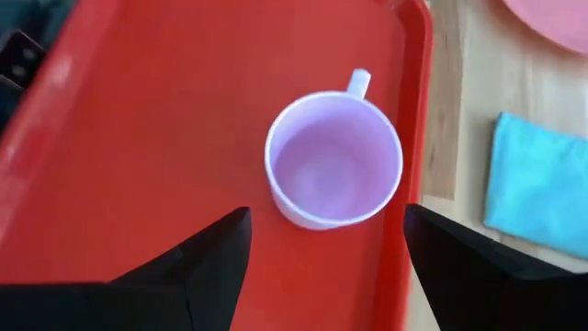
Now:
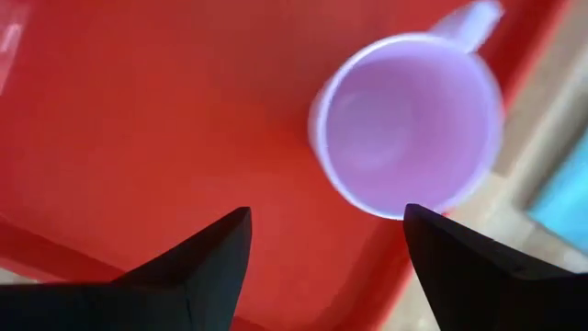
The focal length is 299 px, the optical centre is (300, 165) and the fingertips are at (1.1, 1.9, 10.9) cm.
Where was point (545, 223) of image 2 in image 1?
[502, 228]
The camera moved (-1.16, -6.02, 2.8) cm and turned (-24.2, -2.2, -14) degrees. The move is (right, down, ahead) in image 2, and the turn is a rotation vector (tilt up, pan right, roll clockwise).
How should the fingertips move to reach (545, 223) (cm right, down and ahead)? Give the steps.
Match in image 1: (502, 228)
Lens distortion: small
Without the rotation = (502, 228) rotated by (24.2, 2.2, 14) degrees = (506, 150)
Parallax in y = 150 − 223 = -73 px
Pixels from centre = 150 − 165 = -15 px
Depth = (focal length × move down − pixels from centre × move ahead) / parallax = (299 × (-6.02) − (-15) × 2.8) / (-73) = (-1799.98 − (-42)) / (-73) = -1757.98 / (-73) = 24.1 cm
Right of the camera ≈ 20.0 cm
Down from the camera ≈ 4.8 cm
Offset = (right, down, depth) − fingertips = (20.0, 4.8, 24.1) − (1.1, 1.9, 10.9) = (18.9, 2.9, 13.2) cm
Is that point where the fingertips would close? no
